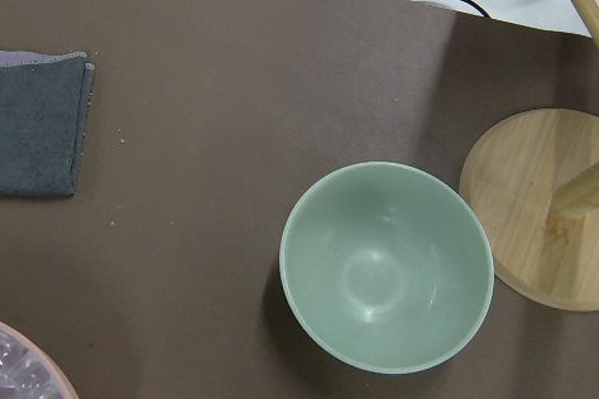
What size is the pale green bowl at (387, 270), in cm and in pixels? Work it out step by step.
Physical size ≈ 13.3 cm
Edge pixels: (308, 190), (464, 345)
Size in the image = √((464 − 308)² + (345 − 190)²) = 220 px
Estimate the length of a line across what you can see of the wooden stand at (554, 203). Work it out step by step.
Physical size ≈ 14.7 cm
Edge pixels: (554, 110), (554, 306)
Size in the image = 306 − 110 = 196 px
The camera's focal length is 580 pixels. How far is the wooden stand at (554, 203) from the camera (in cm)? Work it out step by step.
Distance = focal length × physical size / size in the image = 580 × 14.7 / 196 = 43.5 cm
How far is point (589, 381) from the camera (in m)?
0.390
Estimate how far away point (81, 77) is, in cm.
48.8
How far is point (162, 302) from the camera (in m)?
0.428
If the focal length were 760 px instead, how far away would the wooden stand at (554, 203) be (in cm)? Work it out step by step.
Distance = focal length × physical size / size in the image = 760 × 14.7 / 196 = 57.0 cm
